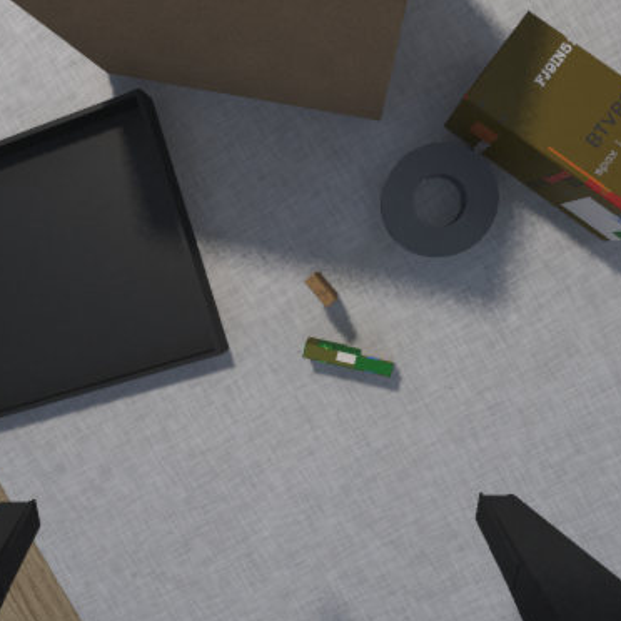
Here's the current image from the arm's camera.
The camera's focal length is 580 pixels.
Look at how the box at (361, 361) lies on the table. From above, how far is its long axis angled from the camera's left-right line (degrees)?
approx. 12 deg
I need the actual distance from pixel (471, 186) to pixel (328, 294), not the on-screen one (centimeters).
approx. 11.2cm
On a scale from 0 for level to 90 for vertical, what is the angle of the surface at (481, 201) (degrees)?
approx. 0 deg
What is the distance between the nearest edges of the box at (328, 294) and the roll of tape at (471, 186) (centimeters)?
approx. 5.0cm
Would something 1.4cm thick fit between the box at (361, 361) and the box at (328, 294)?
yes
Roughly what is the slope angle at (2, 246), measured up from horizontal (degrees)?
approx. 0 deg
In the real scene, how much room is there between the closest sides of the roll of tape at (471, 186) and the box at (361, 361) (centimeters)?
approx. 6.7cm
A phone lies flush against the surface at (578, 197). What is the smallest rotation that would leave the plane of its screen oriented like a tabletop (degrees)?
approx. 90 deg
